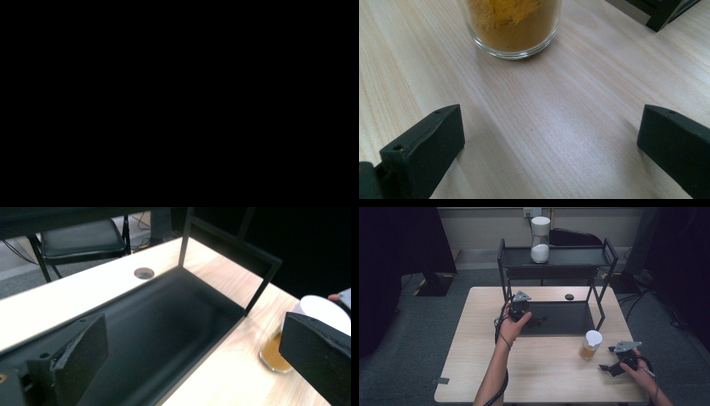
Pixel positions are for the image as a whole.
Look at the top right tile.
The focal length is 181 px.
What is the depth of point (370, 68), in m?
0.159
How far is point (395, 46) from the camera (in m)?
0.172
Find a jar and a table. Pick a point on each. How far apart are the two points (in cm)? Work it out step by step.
Jar: pixel (514, 25), depth ≈ 13.0 cm
Table: pixel (574, 103), depth ≈ 14.8 cm
Offset across the image ≈ 7.4 cm
Depth offset = 14.8 - 13.0 = 1.8 cm
Distance = √(offset across the image² + depth offset²) = √(7.4² + 1.8²) = 7.6 cm
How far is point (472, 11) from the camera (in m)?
0.126
